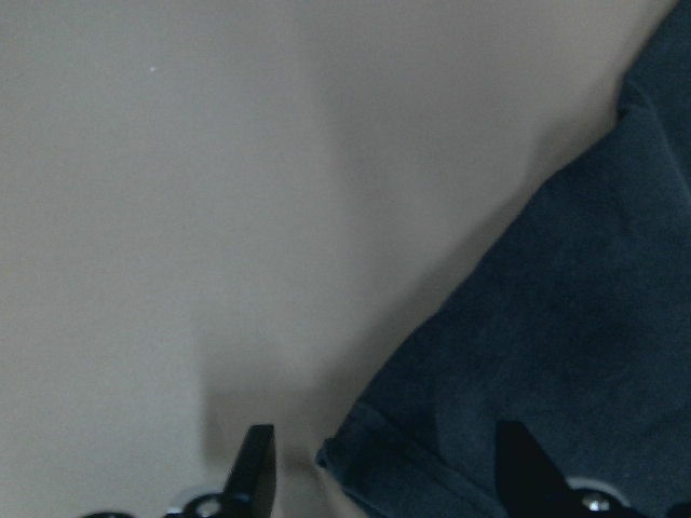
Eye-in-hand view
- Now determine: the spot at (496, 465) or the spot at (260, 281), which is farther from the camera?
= spot at (260, 281)
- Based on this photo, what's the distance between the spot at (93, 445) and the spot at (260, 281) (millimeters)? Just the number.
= 79
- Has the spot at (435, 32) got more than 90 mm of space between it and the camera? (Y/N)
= Y.
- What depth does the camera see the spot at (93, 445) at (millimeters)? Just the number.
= 171
